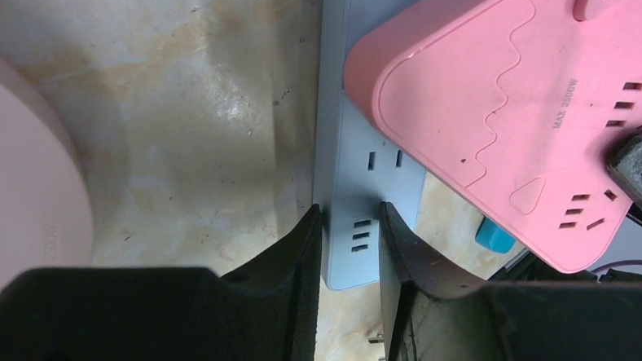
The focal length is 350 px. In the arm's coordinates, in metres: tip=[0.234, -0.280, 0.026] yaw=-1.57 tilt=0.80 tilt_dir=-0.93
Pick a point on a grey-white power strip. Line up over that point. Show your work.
Grey-white power strip: at (367, 173)
Where the gripper would land: (351, 211)
Gap right in the image ≈ -0.001 m
Gap up in the image ≈ 0.021 m
Image right, in the arm's axes = (cos(yaw), sin(yaw)) = (cos(-1.57), sin(-1.57)) = (0.001, -1.000)
Image up, in the arm's axes = (-sin(yaw), cos(yaw)) = (1.000, 0.001)
Move = gap right × image right + gap up × image up = -0.001 × (0.001, -1.000) + 0.021 × (1.000, 0.001) = (0.021, 0.001) m
Goal = tip + move = (0.234, -0.280) + (0.021, 0.001) = (0.255, -0.279) m
Length of the move = √(0.021² + 0.001²) = 0.021 m
Lined up already (within 0.02 m)? 0.021 ≥ 0.02, so no
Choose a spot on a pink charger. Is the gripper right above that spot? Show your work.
Pink charger: at (531, 63)
Where the gripper would land: (351, 211)
Gap right in the image ≈ 0.019 m
Gap up in the image ≈ 0.065 m
Image right, in the arm's axes = (cos(yaw), sin(yaw)) = (cos(-1.57), sin(-1.57)) = (0.001, -1.000)
Image up, in the arm's axes = (-sin(yaw), cos(yaw)) = (1.000, 0.001)
Move = gap right × image right + gap up × image up = 0.019 × (0.001, -1.000) + 0.065 × (1.000, 0.001) = (0.065, -0.019) m
Goal = tip + move = (0.234, -0.280) + (0.065, -0.019) = (0.299, -0.299) m
Length of the move = √(0.065² + (-0.019)²) = 0.068 m
Lined up (within 0.02 m)? 0.068 ≥ 0.02, so no
